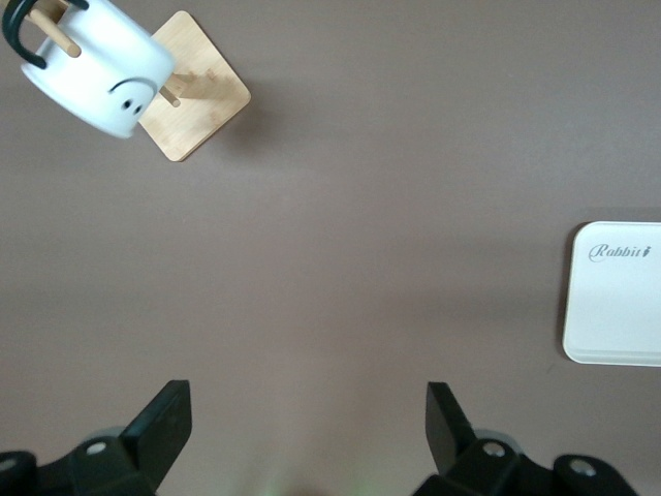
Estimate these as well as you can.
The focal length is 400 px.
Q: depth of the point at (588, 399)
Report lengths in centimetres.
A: Roughly 63.4 cm from the viewpoint.
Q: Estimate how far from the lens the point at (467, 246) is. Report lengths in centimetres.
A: I'd estimate 61.0 cm.
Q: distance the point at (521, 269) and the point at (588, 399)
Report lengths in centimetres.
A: Approximately 24.3 cm.
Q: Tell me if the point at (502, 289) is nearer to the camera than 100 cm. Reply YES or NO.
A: YES
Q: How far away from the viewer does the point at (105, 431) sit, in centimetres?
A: Around 69.7 cm.
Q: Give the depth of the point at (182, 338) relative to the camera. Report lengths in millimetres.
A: Roughly 662 mm from the viewpoint.
